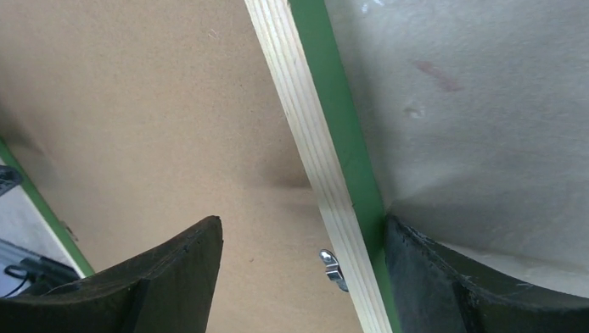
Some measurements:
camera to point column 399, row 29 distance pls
109 mm.
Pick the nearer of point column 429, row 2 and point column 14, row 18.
Point column 429, row 2.
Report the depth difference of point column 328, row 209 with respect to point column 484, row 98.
30 mm.
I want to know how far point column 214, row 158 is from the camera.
182 mm.
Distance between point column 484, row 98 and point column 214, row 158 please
122 mm.
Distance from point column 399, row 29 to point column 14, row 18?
228 mm.
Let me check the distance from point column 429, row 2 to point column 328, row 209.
76 mm.
